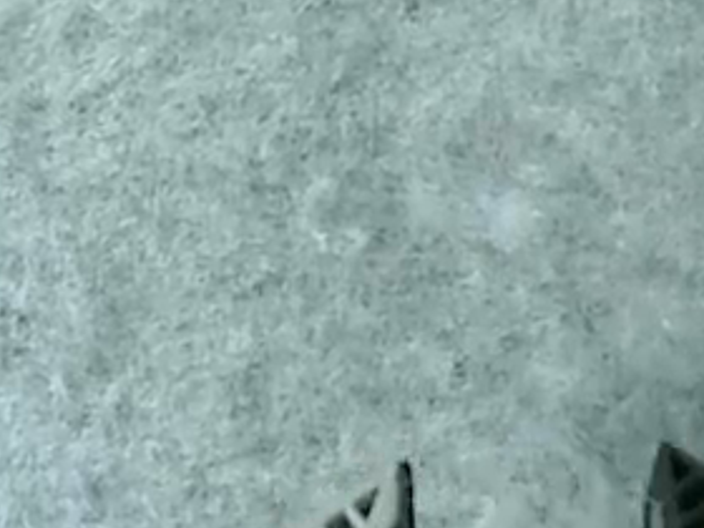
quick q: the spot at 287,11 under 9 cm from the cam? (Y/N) N
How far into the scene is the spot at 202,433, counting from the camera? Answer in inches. 7.4 in
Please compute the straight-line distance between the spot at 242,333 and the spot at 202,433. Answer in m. 0.018 m
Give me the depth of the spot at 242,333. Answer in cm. 19.2 cm
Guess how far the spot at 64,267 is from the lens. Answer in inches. 8.3 in
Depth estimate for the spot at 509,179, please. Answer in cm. 18.2 cm
